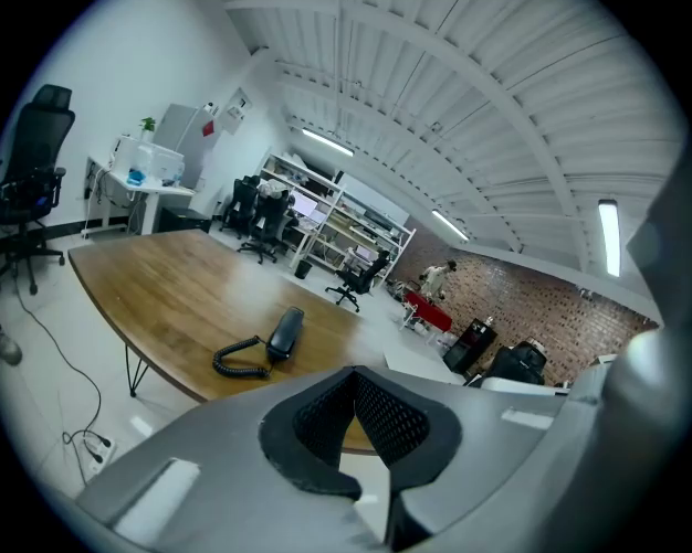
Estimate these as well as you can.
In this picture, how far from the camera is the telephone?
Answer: 0.31 metres
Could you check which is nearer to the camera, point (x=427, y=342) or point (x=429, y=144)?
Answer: point (x=429, y=144)
